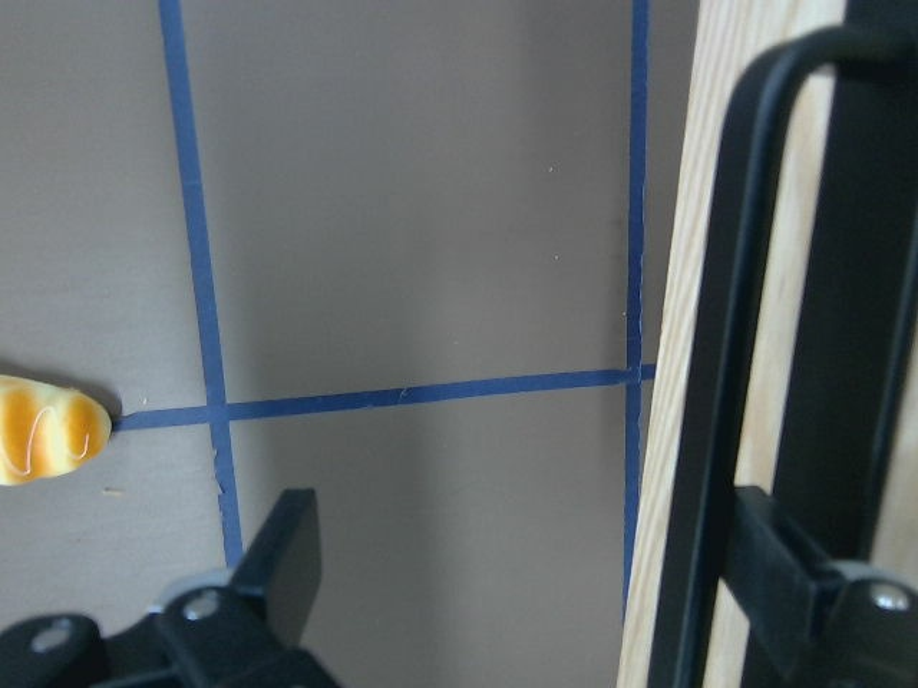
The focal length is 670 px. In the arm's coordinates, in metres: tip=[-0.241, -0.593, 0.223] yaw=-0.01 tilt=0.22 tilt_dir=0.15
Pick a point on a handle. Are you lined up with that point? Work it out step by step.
Handle: pixel (725, 432)
Going straight down, the gripper lands at: (413, 345)
Gap right in the picture ≈ 0.034 m
Gap up in the picture ≈ 0.024 m (measured in the arm's xy plane; from this camera angle, the point appears below the landing spot)
Picture right, in the arm's axes = (cos(yaw), sin(yaw)) = (cos(-0.01), sin(-0.01)) = (1.000, -0.010)
Picture up, in the arm's axes = (-sin(yaw), cos(yaw)) = (0.010, 1.000)
Move = gap right · picture right + gap up · picture up = 0.034 · (1.000, -0.010) + 0.024 · (0.010, 1.000) = (0.034, 0.024) m
Goal = tip + move = (-0.241, -0.593) + (0.034, 0.024) = (-0.207, -0.569) m
Length of the move = √(0.034² + 0.024²) = 0.042 m
Lined up (within 0.02 m)? 0.042 ≥ 0.02, so no
